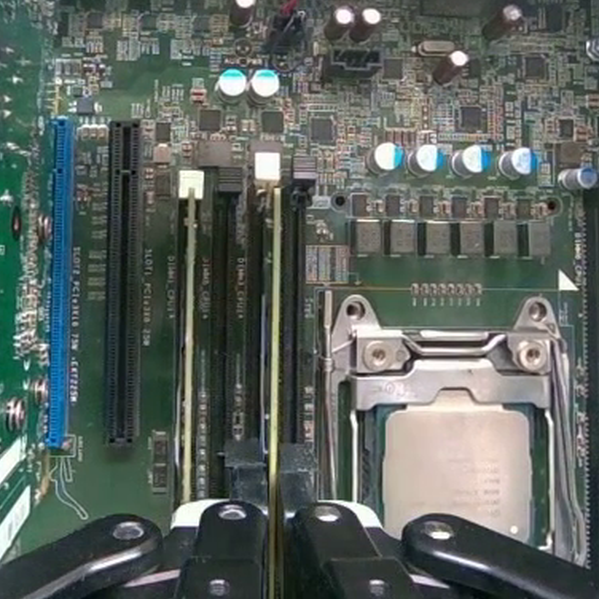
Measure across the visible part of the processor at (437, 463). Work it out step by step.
Real size ≈ 4.4 cm
Edge pixels: (383, 461), (531, 467)
Apparent size = √((531 − 383)² + (467 − 461)²) = 148 px
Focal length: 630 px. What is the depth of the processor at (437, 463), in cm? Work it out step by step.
Depth = focal length × real size ÷ apparent size = 630 × 4.4 ÷ 148 = 18.7 cm
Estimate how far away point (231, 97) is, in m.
0.183
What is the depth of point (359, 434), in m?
0.181
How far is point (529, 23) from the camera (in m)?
0.195
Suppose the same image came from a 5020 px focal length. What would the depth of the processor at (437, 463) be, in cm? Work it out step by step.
Depth = focal length × real size ÷ apparent size = 5020 × 4.4 ÷ 148 = 149.2 cm
